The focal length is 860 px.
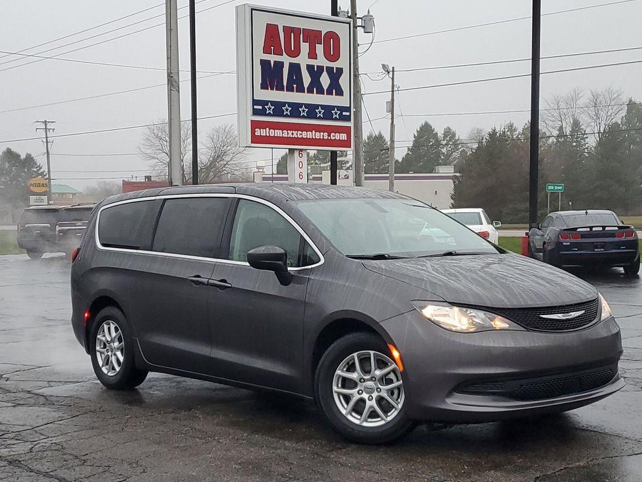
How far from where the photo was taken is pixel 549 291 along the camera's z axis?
5.38 m

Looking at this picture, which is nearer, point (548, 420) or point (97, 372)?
point (548, 420)

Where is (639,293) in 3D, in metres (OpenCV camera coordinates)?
(5.60, 0.93, 15.20)

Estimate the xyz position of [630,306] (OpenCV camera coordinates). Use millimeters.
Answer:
(4739, 1009, 13221)

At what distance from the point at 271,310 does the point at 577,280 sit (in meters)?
2.09

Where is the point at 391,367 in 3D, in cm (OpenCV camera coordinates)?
(44, 78, 533)

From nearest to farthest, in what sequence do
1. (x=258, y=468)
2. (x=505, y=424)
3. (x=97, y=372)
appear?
1. (x=258, y=468)
2. (x=505, y=424)
3. (x=97, y=372)

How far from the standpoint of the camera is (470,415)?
5085 millimetres

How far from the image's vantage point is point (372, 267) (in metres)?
5.60

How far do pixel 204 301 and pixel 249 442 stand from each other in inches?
51.8

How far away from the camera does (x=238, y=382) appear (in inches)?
250

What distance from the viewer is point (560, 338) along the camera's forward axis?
17.0 feet

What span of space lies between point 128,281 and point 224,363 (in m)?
1.42

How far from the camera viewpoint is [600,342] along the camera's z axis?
5395mm

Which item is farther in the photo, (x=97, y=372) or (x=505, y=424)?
(x=97, y=372)

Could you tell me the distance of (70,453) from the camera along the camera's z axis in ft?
18.1

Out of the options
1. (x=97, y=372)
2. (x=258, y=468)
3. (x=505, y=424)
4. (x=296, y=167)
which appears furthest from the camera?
(x=296, y=167)

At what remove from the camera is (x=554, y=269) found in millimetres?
6008

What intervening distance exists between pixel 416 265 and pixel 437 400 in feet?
3.12

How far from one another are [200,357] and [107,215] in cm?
207

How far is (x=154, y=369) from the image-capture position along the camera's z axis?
7.14m

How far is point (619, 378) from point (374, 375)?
1.67m

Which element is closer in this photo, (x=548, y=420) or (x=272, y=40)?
(x=548, y=420)
